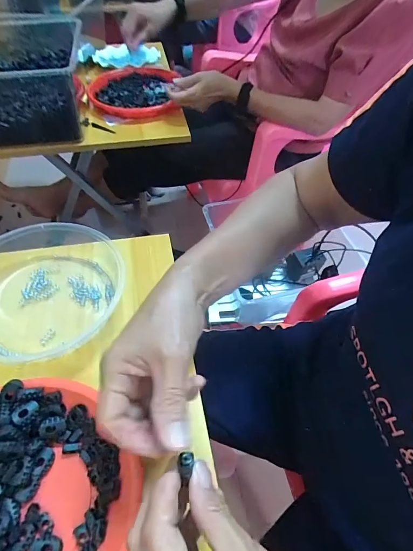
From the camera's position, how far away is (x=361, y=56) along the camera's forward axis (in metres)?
0.589

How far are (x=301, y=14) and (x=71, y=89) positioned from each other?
20.79 inches

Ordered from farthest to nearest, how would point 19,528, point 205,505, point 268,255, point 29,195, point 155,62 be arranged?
point 29,195
point 155,62
point 268,255
point 19,528
point 205,505

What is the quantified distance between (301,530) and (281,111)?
2.425 ft

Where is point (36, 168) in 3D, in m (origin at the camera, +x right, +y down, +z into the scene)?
(-0.610, -0.385, 1.163)

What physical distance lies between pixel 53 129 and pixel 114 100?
7.13 inches

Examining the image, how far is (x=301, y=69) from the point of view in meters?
0.684

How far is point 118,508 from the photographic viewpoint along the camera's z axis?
258mm

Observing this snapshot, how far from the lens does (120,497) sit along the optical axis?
261 mm

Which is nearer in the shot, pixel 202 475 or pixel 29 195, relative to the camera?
pixel 202 475

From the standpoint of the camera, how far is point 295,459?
0.459m

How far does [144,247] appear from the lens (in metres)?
0.471

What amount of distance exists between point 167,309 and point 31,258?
285mm

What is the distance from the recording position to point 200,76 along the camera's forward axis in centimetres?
66.1

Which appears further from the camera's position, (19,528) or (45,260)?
(45,260)

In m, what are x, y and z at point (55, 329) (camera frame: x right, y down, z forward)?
(-0.173, 0.061, 0.370)

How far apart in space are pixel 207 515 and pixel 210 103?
742 millimetres

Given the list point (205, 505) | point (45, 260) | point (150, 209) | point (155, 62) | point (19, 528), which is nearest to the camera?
point (205, 505)

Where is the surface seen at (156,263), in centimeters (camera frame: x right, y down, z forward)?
(-7.5, -1.8, 47.9)

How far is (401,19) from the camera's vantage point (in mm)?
558

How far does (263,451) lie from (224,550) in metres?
0.308

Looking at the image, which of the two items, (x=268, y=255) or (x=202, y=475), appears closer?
(x=202, y=475)

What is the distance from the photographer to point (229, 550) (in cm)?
18.1
